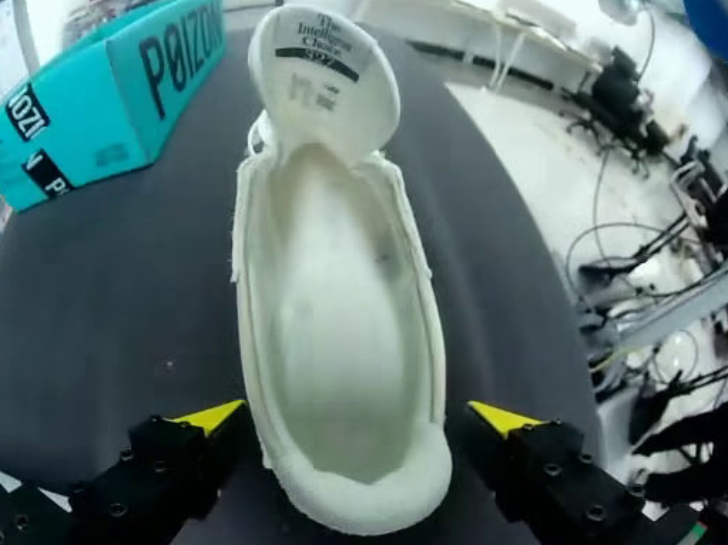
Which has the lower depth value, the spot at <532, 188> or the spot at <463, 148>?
spot at <463, 148>
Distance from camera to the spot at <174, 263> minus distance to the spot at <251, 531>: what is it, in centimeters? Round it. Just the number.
8
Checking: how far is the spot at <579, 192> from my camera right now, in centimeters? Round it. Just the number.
167
